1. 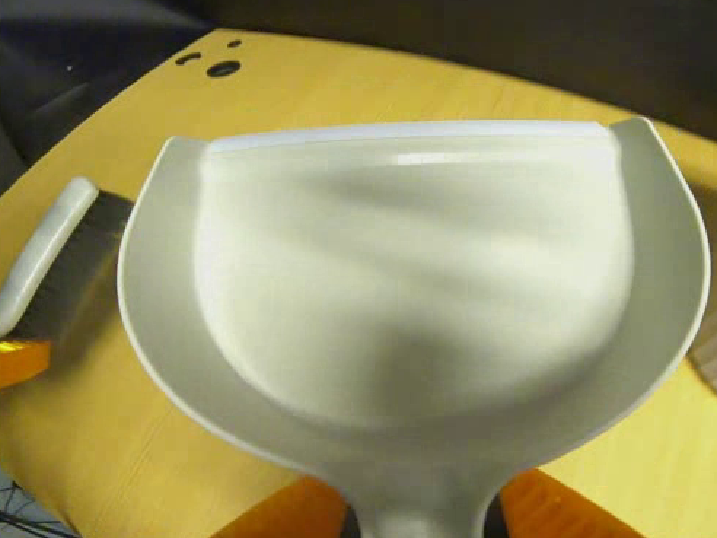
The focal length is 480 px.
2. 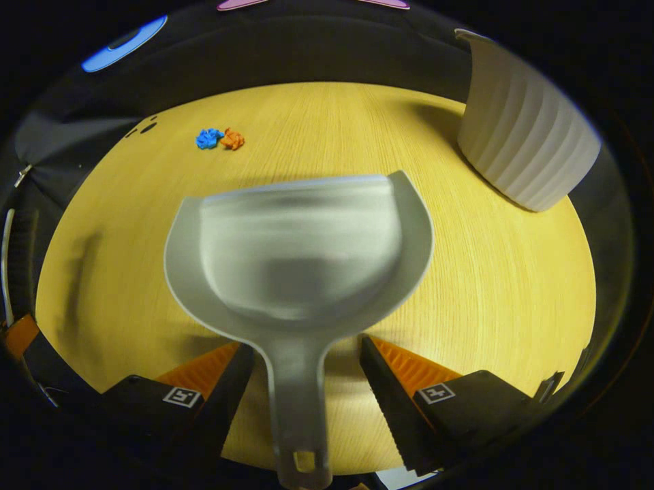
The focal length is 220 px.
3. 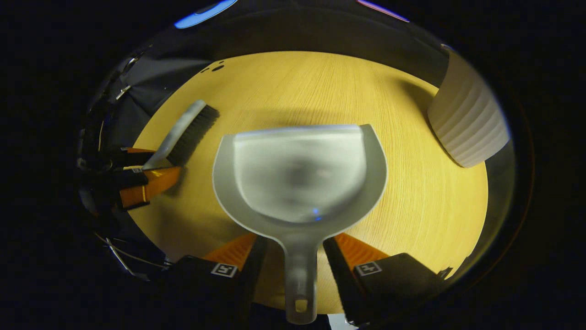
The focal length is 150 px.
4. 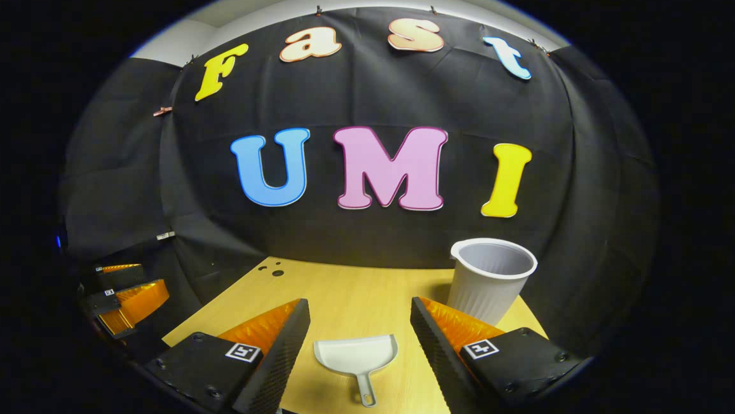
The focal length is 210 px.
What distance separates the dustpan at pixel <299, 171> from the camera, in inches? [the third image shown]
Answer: 6.4in
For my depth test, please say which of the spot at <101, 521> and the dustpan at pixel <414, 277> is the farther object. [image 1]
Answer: the spot at <101, 521>
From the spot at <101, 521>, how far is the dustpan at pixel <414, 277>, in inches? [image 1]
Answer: 11.5in
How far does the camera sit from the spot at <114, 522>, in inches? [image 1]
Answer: 9.5in
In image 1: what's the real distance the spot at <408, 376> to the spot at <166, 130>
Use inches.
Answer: 16.8in
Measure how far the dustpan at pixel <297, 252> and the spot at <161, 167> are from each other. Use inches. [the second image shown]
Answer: 10.5in
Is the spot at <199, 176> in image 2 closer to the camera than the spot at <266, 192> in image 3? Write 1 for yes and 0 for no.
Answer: 0
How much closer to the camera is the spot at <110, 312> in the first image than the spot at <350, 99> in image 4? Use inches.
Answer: 8.8in
